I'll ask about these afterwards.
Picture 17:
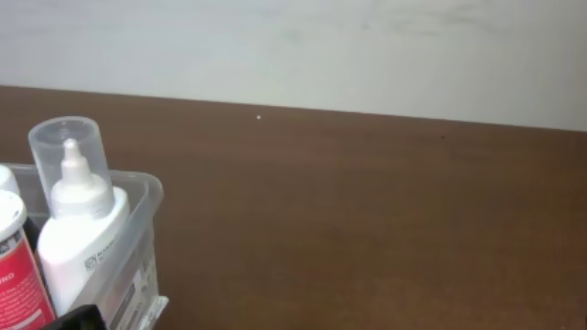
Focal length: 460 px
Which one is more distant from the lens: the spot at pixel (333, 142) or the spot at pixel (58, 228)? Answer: spot at pixel (333, 142)
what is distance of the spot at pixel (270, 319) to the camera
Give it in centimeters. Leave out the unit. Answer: 31
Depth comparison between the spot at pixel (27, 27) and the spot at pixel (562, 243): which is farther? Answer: spot at pixel (27, 27)
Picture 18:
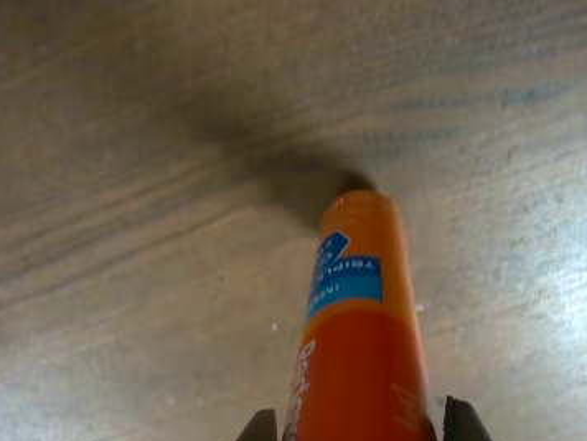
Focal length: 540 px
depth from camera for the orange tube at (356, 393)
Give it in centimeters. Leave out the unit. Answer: 8
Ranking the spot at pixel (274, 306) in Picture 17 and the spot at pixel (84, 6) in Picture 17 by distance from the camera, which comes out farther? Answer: spot at pixel (84, 6) in Picture 17
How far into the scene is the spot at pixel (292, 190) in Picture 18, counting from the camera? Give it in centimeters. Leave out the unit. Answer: 19
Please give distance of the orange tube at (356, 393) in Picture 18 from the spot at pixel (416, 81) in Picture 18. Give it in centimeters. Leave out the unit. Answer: 12
